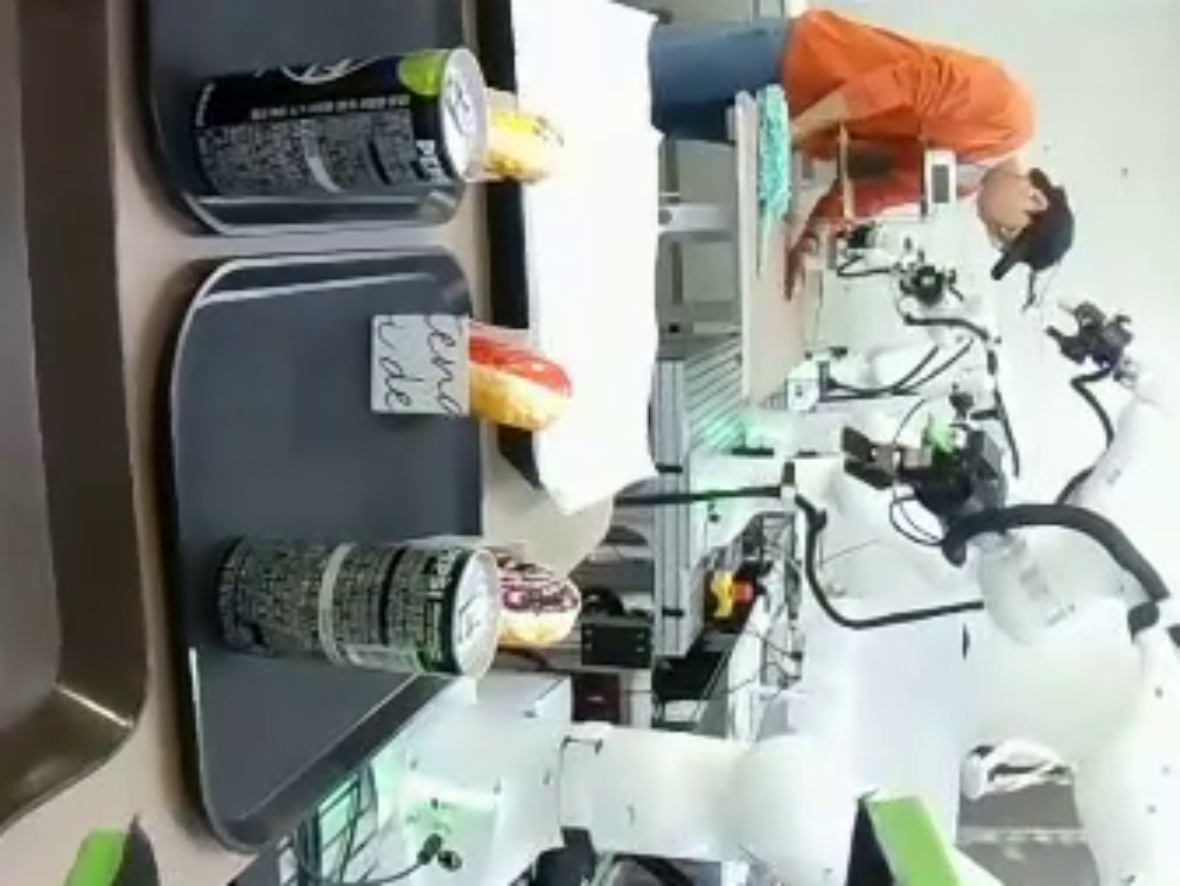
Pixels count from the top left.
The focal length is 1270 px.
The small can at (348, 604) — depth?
503 mm
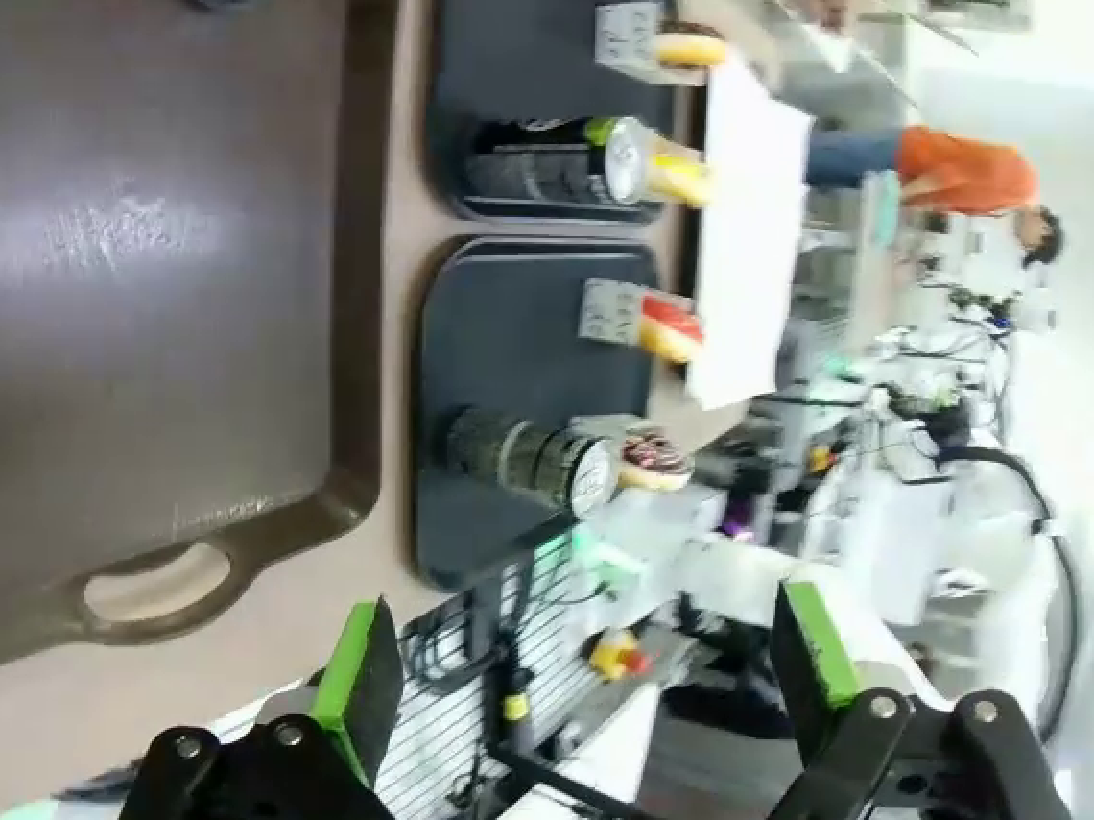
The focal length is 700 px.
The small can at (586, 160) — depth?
378 mm
